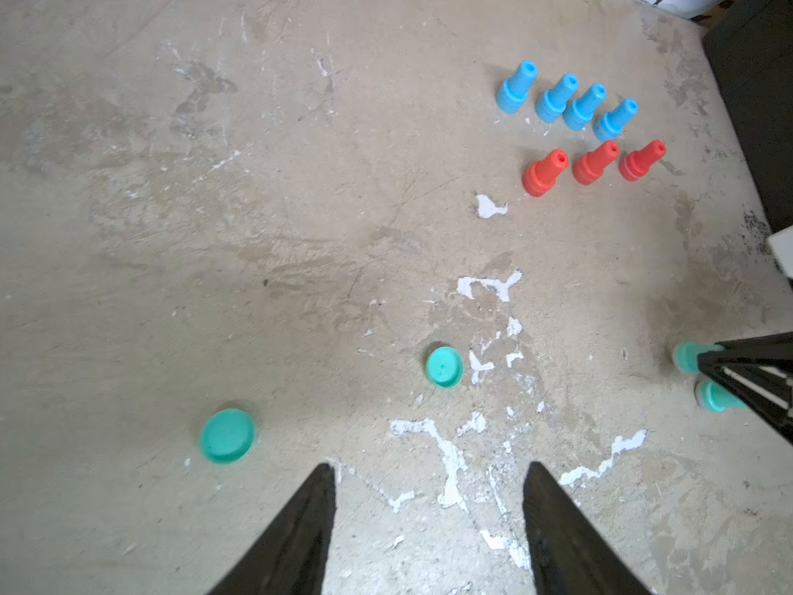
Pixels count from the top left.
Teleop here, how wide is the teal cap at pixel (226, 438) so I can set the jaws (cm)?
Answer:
2.6 cm.
